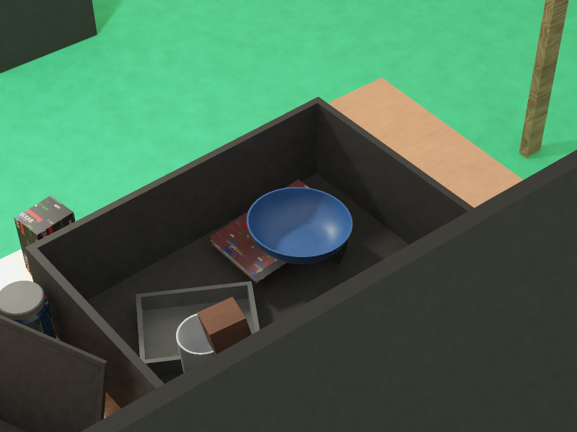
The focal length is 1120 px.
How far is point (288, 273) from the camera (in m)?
1.925
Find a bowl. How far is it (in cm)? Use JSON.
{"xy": [299, 225], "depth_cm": 191.6}
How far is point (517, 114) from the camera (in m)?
3.359
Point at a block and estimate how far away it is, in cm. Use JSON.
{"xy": [223, 325], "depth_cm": 160.3}
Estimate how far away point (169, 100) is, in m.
3.426
